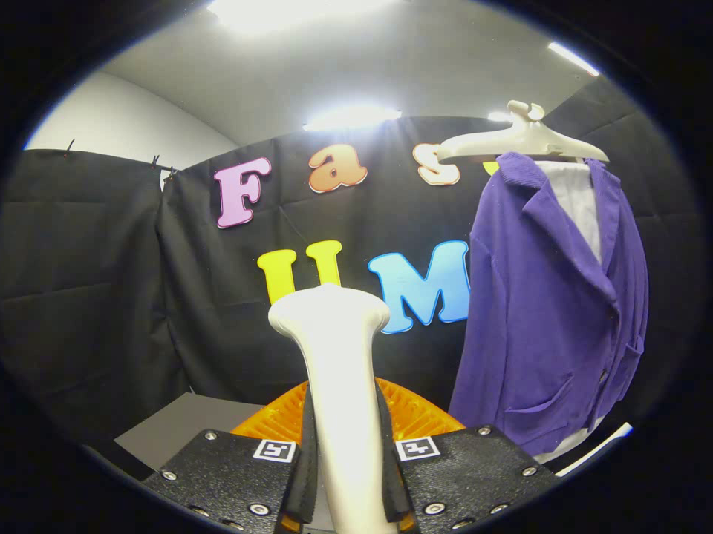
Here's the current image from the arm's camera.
Question: Estimate how far from the lens the purple jacket @ <546, 319> is.
[a] 10.4 centimetres
[b] 23.1 centimetres
[c] 7.0 centimetres
[d] 15.5 centimetres
Answer: b

Question: Checking: how far is pixel <417, 255> from my camera right now?
[a] 155.0 centimetres
[b] 80.9 centimetres
Answer: b

Question: In terms of distance from the camera, does pixel <311, 278> exceed pixel <417, 106>?
[a] No
[b] Yes
Answer: a

Question: How distant is the purple jacket @ <546, 319> from pixel <311, 278>?
[a] 37.5 centimetres
[b] 145.9 centimetres
[c] 73.9 centimetres
Answer: c

Question: What's the as-the-crow-flies distance from pixel <256, 373> to pixel <344, 202>?
[a] 40.3 centimetres
[b] 28.6 centimetres
[c] 80.3 centimetres
[d] 56.9 centimetres
Answer: c

Question: What's the z-distance of pixel <344, 202> from the camera?
[a] 87.6 centimetres
[b] 47.2 centimetres
Answer: a

Question: Estimate how far from the lens pixel <410, 281> is.
[a] 48.5 centimetres
[b] 79.7 centimetres
[c] 29.5 centimetres
[d] 131.0 centimetres
Answer: b

